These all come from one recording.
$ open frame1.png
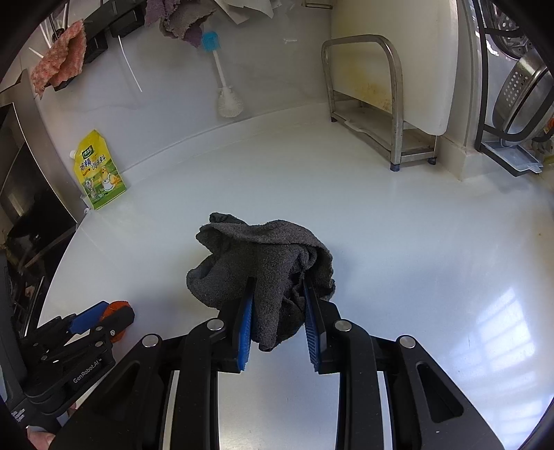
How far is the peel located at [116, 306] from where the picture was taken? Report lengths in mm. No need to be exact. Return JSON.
{"answer_mm": 151}
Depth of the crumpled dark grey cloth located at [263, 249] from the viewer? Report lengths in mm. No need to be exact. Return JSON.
{"answer_mm": 111}
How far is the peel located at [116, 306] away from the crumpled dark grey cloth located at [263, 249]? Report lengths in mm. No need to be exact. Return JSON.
{"answer_mm": 162}
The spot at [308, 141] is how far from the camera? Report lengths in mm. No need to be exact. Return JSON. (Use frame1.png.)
{"answer_mm": 328}
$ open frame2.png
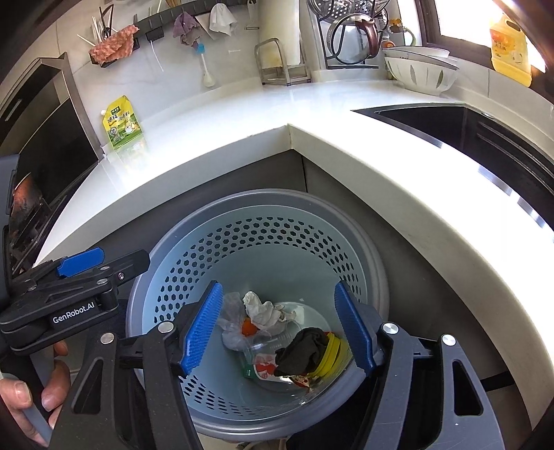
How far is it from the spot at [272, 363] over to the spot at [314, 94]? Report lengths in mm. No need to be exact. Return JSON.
{"answer_mm": 522}
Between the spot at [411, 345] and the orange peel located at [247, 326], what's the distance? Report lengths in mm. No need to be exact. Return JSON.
{"answer_mm": 332}
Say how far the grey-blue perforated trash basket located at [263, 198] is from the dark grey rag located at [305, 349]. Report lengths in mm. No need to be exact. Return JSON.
{"answer_mm": 237}
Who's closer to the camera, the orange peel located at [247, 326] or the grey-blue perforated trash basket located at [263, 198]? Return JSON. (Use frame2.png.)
{"answer": "grey-blue perforated trash basket"}
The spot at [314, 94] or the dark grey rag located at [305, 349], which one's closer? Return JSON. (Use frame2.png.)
{"answer": "dark grey rag located at [305, 349]"}
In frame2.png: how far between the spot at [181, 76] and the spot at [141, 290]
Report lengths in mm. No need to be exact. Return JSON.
{"answer_mm": 731}
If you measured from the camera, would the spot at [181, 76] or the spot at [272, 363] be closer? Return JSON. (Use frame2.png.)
{"answer": "spot at [272, 363]"}
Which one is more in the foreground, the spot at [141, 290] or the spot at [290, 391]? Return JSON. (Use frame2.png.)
{"answer": "spot at [141, 290]"}
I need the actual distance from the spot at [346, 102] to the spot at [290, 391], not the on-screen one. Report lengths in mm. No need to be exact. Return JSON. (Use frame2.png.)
{"answer_mm": 496}
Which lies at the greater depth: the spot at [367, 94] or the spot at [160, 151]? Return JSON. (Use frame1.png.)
{"answer": "spot at [160, 151]"}
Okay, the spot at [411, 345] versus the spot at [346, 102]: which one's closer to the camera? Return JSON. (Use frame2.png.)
{"answer": "spot at [411, 345]"}
